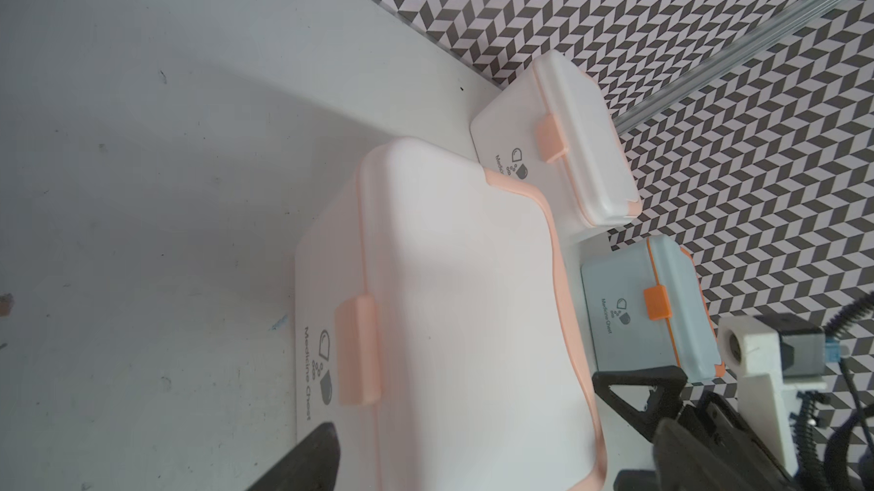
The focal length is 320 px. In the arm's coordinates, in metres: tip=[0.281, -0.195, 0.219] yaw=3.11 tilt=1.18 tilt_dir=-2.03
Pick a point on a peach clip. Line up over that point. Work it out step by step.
Peach clip: pixel (358, 350)
Going straight down, the gripper lands at: (262, 440)
Offset right in the image ≈ -0.008 m (measured in the arm's xy plane; from this camera angle, the point appears right of the landing spot)
Offset up in the image ≈ 0.031 m
Image right, in the arm's axes = (cos(yaw), sin(yaw)) = (cos(3.11), sin(3.11)) = (-1.000, 0.032)
Image up, in the arm's axes = (-sin(yaw), cos(yaw)) = (-0.032, -1.000)
Move = offset right × image right + offset up × image up = -0.008 × (-1.000, 0.032) + 0.031 × (-0.032, -1.000) = (0.007, -0.031) m
Target = tip + move = (0.281, -0.195) + (0.007, -0.031) = (0.288, -0.226) m
Distance to move = √(0.007² + (-0.031)²) = 0.032 m
Lined up already (within 0.02 m)? 0.032 ≥ 0.02, so no
